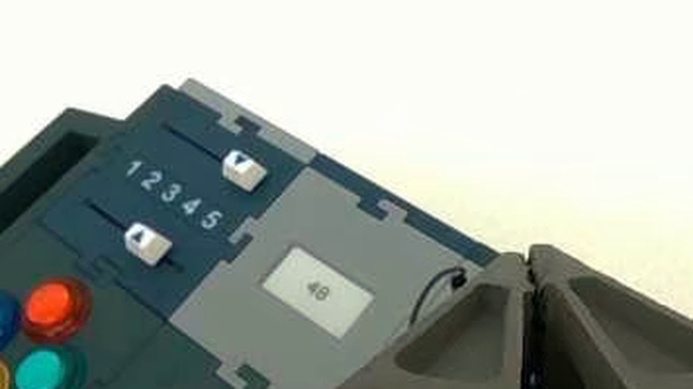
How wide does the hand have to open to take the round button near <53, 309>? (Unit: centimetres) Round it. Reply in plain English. From the image, the width of the round button near <53, 309> is estimated at 3 cm.
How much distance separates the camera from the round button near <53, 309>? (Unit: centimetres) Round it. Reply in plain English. The round button near <53, 309> has a depth from the camera of 38 cm.
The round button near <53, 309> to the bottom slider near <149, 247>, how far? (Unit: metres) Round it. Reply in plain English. Measured in 3D, the distance from the round button near <53, 309> to the bottom slider near <149, 247> is 0.05 m.
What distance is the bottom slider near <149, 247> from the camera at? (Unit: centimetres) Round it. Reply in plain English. Along the camera's viewing axis, the bottom slider near <149, 247> is 39 cm out.
